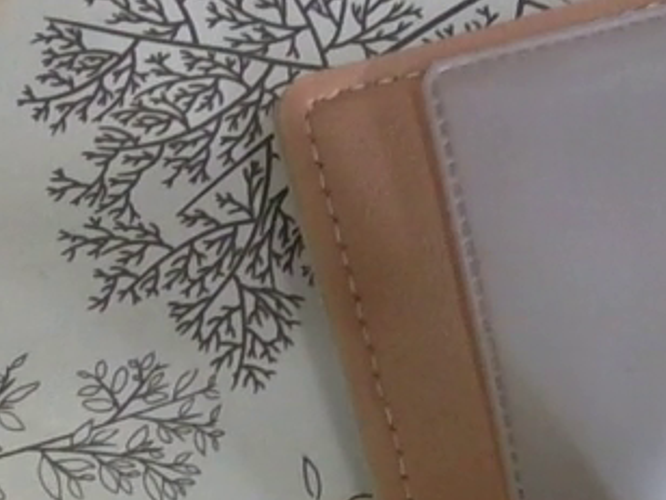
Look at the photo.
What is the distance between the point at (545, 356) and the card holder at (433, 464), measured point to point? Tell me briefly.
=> approx 0.7 inches
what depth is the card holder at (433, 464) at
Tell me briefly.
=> Looks like 3.7 inches.
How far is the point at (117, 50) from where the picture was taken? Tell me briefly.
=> Depth: 4.0 inches.
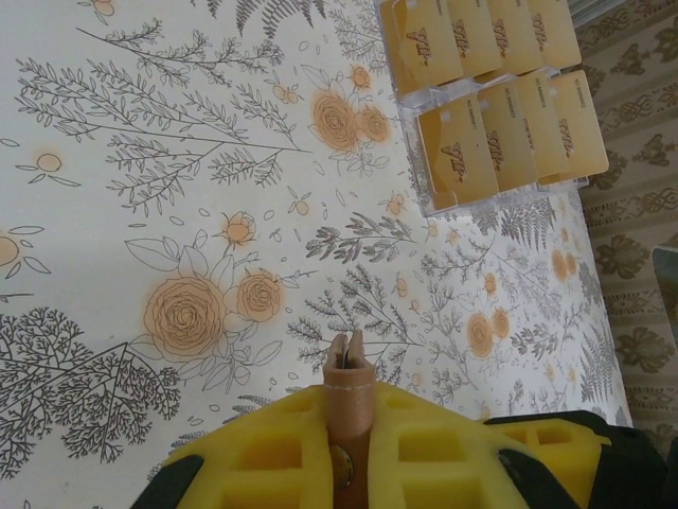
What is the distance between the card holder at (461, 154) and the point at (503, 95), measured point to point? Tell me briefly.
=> approx 2.3 inches
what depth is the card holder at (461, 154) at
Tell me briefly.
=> Looks like 13.3 inches.
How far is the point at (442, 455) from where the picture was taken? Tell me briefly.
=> Depth: 2.8 inches.
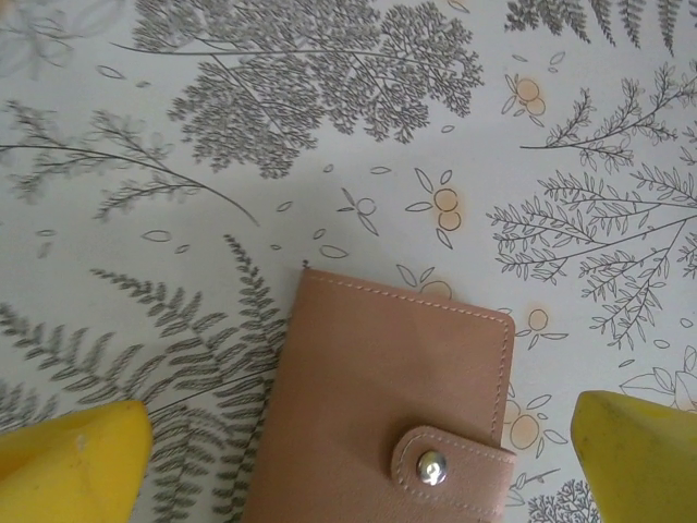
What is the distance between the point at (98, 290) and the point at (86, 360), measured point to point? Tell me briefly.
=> approx 0.9 inches
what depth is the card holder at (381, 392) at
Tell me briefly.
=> Looks like 5.2 inches.
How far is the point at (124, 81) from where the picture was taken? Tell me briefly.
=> Depth: 5.8 inches.
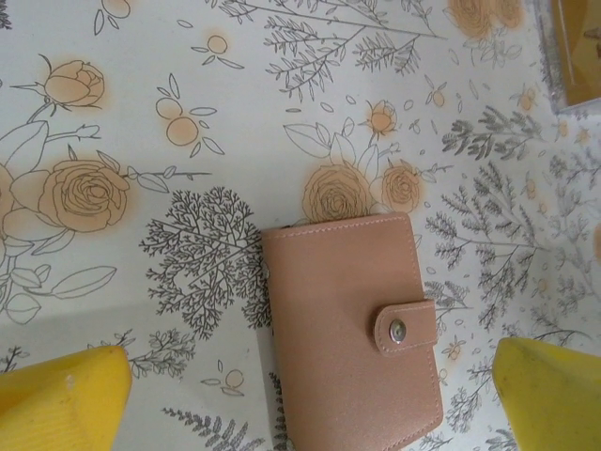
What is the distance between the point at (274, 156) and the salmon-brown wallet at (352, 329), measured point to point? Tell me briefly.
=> approx 3.2 inches
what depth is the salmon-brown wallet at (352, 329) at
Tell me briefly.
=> Looks like 6.0 inches.
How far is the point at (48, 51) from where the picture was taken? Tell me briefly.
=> Depth: 5.0 inches.
